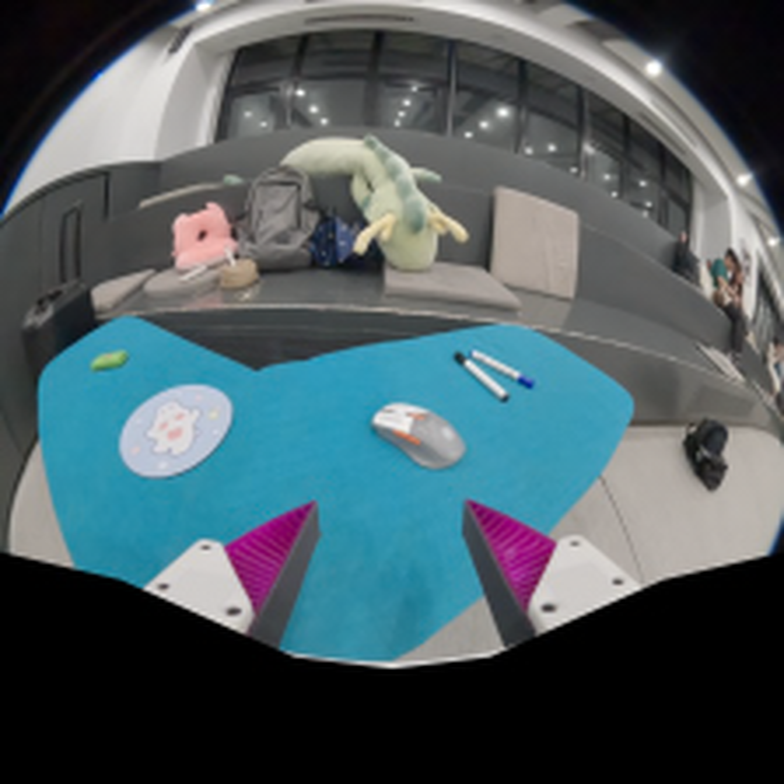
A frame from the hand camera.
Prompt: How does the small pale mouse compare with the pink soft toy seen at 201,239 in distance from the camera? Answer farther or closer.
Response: Closer.

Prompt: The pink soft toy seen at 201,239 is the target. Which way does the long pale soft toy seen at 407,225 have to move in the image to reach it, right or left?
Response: Left.

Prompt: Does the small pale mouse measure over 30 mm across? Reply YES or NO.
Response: YES.

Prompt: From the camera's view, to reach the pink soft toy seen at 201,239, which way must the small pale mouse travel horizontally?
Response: Left.

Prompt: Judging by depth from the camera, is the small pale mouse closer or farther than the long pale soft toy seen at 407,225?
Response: Closer.

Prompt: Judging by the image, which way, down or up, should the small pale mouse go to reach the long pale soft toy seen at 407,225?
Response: Up.

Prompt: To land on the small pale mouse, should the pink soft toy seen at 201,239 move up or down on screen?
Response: Down.

